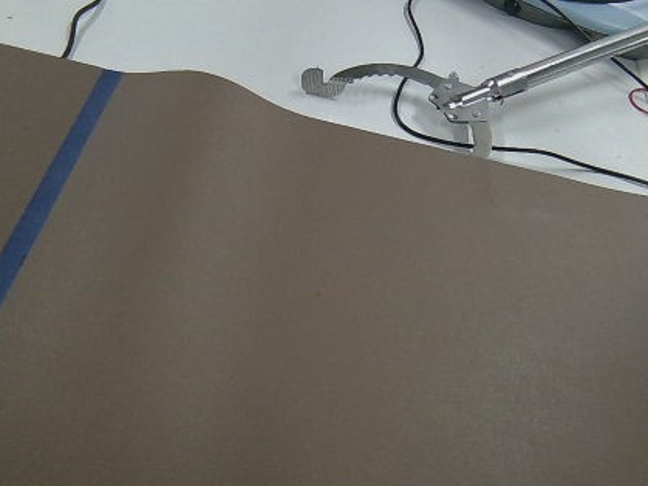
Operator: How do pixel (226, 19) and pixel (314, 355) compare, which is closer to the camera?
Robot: pixel (314, 355)
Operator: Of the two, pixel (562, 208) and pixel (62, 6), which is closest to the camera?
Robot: pixel (562, 208)
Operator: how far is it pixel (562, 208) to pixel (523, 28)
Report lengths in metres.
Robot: 0.397
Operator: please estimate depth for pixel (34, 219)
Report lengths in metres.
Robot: 0.301
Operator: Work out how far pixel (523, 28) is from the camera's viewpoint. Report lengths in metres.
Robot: 0.710
